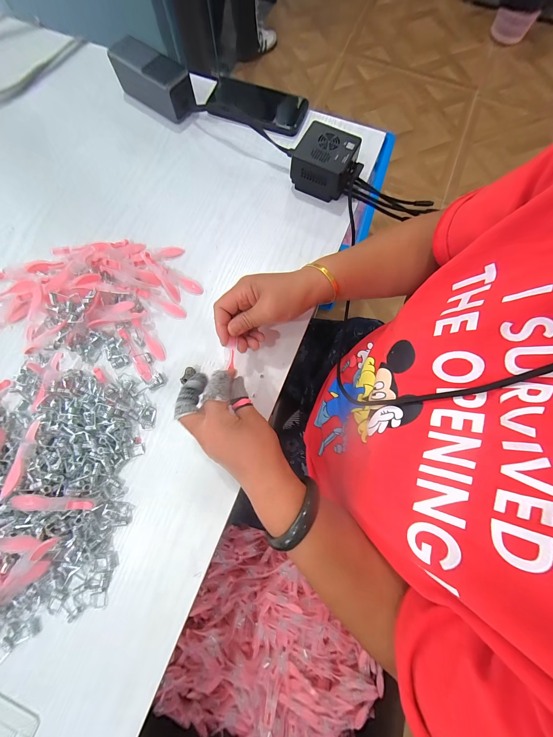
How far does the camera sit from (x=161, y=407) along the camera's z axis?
32.7 cm

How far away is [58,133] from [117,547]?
0.62 m

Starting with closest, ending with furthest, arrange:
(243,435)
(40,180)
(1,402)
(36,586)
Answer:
(243,435) < (36,586) < (1,402) < (40,180)

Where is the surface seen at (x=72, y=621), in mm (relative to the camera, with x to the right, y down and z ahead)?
(-210, 261, 270)

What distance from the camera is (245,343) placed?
0.31 metres

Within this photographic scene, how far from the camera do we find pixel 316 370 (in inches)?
18.95

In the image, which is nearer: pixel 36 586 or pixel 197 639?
pixel 36 586

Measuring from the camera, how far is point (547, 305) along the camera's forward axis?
6.32 inches

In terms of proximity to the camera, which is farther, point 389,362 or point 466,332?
point 389,362

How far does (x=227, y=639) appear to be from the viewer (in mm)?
560

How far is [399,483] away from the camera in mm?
215

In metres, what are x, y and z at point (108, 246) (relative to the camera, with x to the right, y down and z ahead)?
(-0.236, -0.171, 0.366)

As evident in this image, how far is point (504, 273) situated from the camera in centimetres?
19.5

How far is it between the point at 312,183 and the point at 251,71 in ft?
6.46

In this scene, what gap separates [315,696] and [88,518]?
0.62 meters

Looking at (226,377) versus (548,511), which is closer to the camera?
(548,511)

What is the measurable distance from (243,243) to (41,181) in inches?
13.49

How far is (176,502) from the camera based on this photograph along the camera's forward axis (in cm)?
30.0

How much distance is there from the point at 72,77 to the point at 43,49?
0.305 feet

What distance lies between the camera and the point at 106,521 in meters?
0.29

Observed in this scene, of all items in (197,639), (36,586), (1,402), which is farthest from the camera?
(197,639)

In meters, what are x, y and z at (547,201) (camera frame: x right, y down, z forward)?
(0.175, -0.108, 0.169)

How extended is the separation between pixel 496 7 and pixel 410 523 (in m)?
2.72
